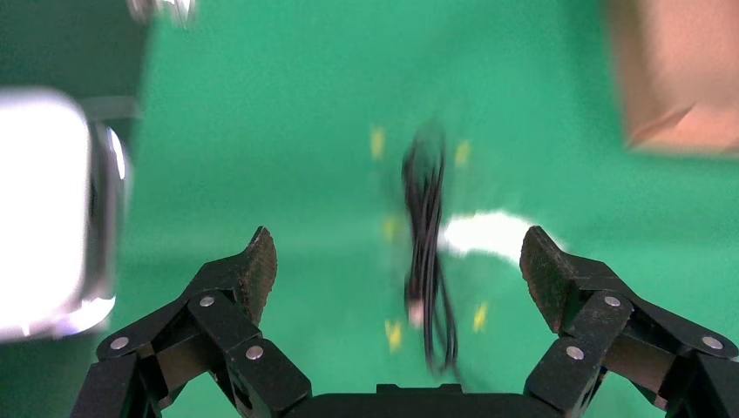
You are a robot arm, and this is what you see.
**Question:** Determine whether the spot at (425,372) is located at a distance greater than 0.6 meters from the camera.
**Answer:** No

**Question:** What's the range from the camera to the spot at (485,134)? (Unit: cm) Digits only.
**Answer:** 33.0

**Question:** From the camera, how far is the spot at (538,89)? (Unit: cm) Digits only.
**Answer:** 34.5

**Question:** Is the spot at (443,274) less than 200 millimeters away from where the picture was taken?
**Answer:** No

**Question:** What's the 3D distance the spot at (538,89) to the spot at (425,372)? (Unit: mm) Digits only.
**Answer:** 265

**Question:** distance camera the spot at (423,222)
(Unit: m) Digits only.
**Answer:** 0.308

